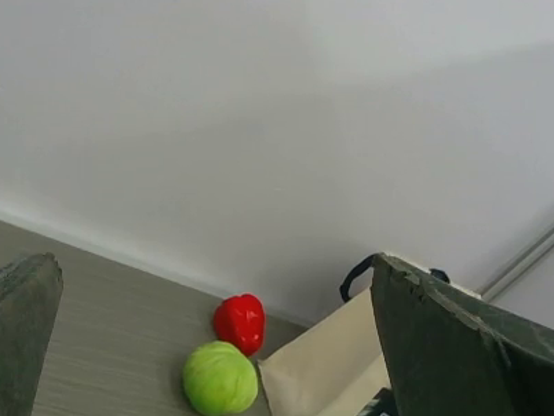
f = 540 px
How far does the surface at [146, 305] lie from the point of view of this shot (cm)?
Approximately 79.2 cm.
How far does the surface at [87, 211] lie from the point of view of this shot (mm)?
Approximately 800 mm.
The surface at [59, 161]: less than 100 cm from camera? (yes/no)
Yes.
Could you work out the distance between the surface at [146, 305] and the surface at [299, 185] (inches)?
Approximately 11.8 in.
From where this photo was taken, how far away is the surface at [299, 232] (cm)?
Approximately 92.1 cm.
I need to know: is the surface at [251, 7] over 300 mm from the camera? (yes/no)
Yes.
